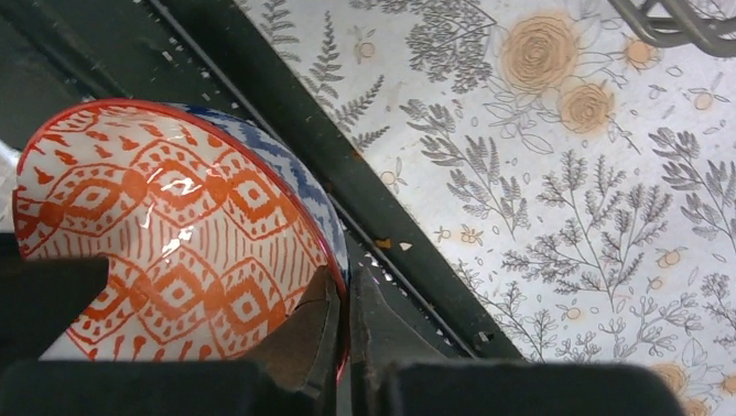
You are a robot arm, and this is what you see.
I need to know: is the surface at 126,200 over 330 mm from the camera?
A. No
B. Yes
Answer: A. No
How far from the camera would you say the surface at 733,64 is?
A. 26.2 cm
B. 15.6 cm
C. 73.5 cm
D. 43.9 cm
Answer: A. 26.2 cm
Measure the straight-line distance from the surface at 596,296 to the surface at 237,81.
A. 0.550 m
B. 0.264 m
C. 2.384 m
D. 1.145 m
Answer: B. 0.264 m
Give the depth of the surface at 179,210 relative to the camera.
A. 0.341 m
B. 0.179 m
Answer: B. 0.179 m
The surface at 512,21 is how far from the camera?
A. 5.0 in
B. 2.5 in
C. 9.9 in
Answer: C. 9.9 in
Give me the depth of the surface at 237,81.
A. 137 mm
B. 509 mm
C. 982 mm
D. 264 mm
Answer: D. 264 mm
